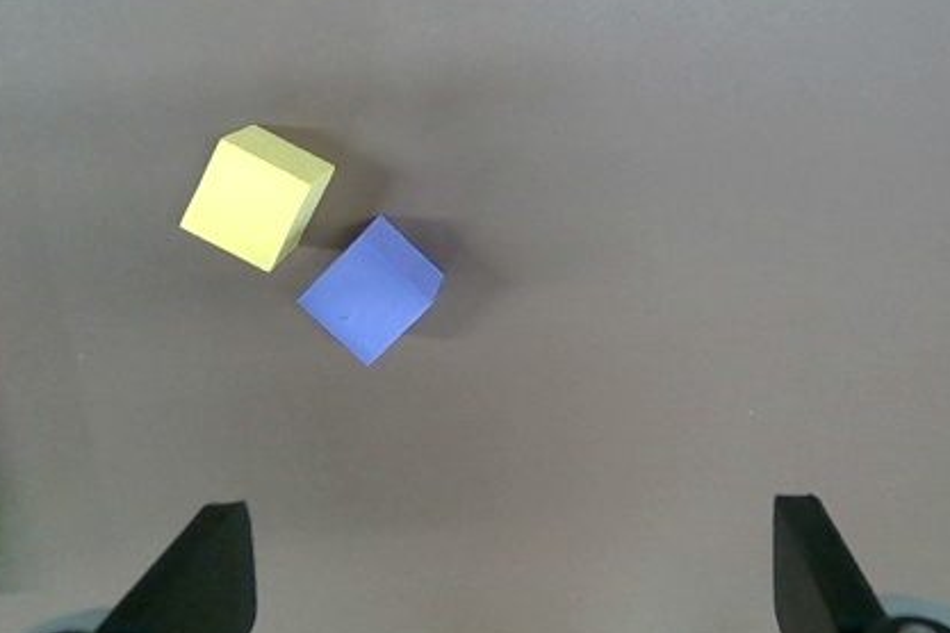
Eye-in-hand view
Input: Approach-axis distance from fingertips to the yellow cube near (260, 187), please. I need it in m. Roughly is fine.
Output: 0.36 meters
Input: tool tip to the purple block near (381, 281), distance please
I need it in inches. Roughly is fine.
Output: 15 inches
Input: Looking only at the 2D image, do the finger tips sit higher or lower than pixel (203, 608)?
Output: higher
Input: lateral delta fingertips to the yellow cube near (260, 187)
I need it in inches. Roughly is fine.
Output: left 7 inches
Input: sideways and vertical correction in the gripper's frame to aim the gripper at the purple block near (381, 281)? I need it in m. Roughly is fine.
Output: left 0.10 meters; down 0.04 meters
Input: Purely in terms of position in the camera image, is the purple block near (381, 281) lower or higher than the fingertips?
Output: higher
